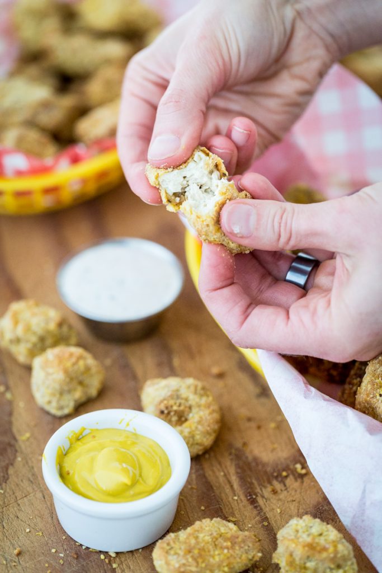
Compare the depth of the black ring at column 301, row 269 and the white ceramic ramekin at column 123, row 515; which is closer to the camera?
That would be the white ceramic ramekin.
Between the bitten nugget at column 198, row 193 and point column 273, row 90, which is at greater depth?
Point column 273, row 90 is more distant.
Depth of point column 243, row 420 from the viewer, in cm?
Maybe 48.9 centimeters.
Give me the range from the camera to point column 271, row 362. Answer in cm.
I'd say 43.0 centimeters.
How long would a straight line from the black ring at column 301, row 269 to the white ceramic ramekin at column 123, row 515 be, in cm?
That's roughly 14.5 centimeters.
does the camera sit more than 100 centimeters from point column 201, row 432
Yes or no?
no
